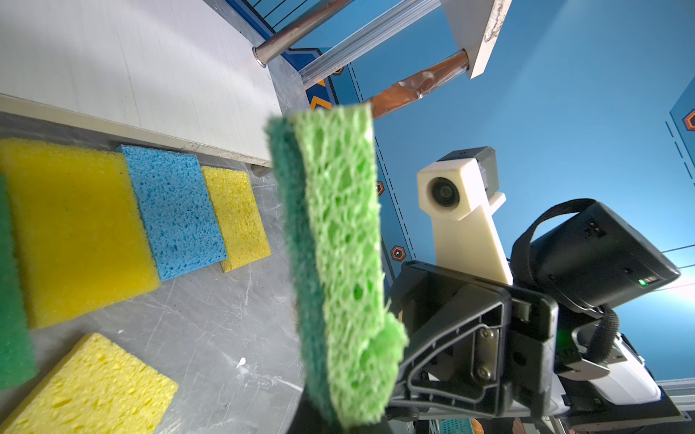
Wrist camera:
Q1. is the blue sponge thinner than 130 mm across
Format: JSON
A1. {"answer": true}

Q2. What is the maximum extent of the blue sponge, in millimetres? Format: JSON
A2. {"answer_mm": 120}

Q3. In terms of depth, which comes first from the camera: the blue sponge or the metal post at (281, 41)? Format: JSON
A3. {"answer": "blue sponge"}

